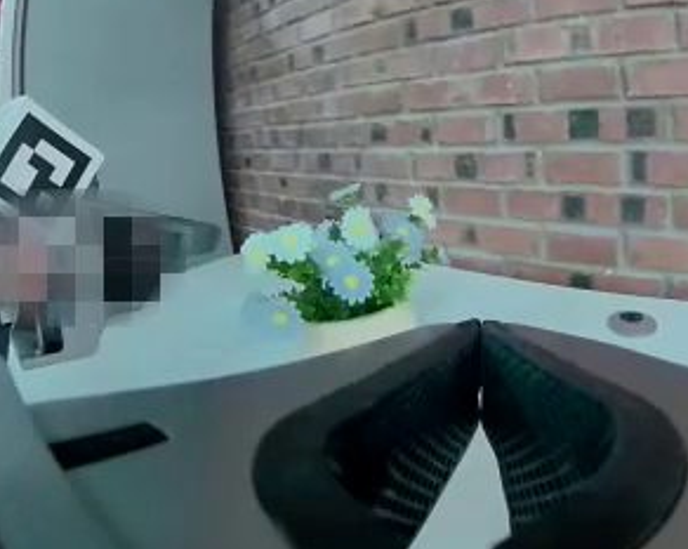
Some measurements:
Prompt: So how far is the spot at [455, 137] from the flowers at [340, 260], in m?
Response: My estimate is 0.325 metres.

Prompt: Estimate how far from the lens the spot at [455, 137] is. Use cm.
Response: 51.4 centimetres.

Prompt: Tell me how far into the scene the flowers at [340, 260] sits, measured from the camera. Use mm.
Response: The flowers at [340, 260] sits about 319 millimetres away.

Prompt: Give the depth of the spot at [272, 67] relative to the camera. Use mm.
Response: Close to 824 millimetres.

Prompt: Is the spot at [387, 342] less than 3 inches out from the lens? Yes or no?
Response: No

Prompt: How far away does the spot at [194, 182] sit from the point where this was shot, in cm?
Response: About 100.7 centimetres.

